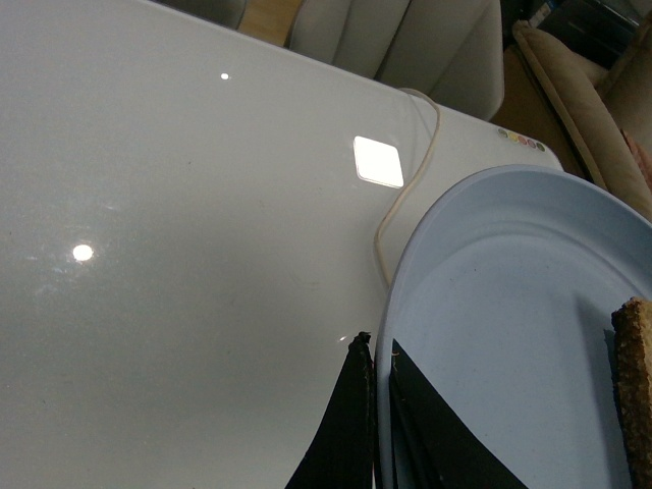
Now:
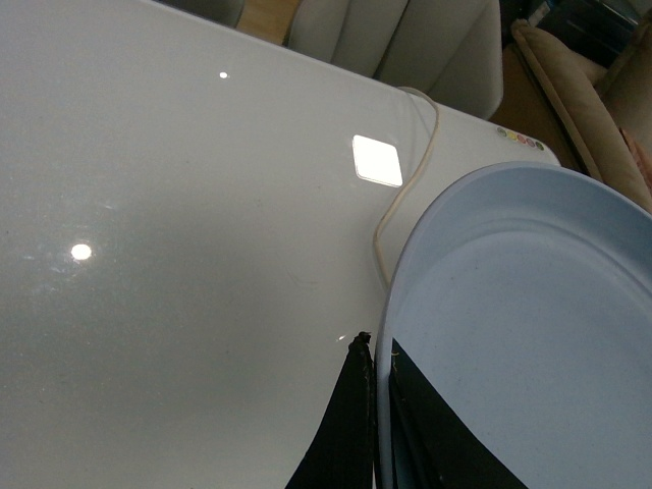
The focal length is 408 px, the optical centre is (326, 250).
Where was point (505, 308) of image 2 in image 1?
[505, 309]
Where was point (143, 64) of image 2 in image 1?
[145, 66]
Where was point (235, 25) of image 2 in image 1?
[237, 27]
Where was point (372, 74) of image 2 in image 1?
[373, 76]
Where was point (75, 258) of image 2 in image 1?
[78, 258]
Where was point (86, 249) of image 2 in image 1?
[88, 249]
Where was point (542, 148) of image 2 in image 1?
[543, 149]
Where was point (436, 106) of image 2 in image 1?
[437, 107]
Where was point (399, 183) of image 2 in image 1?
[400, 184]
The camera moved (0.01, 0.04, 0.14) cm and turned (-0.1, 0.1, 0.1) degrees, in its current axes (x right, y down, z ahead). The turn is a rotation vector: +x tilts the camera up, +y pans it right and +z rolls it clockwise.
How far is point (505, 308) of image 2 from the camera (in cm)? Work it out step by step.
In image 1: (505, 309)
Lens distortion: small
Without the rotation = (505, 309) rotated by (0.1, -0.1, -0.1) degrees = (504, 308)
Shift in x = 504 - 505 = -1 px, too small to triangulate
Estimated depth ≈ 14.1 cm
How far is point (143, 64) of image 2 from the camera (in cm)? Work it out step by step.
In image 1: (145, 66)
Lens distortion: small
Without the rotation = (145, 66) rotated by (0.1, -0.1, -0.1) degrees = (144, 65)
Shift in x = 144 - 143 = 1 px, too small to triangulate
Estimated depth ≈ 48.7 cm
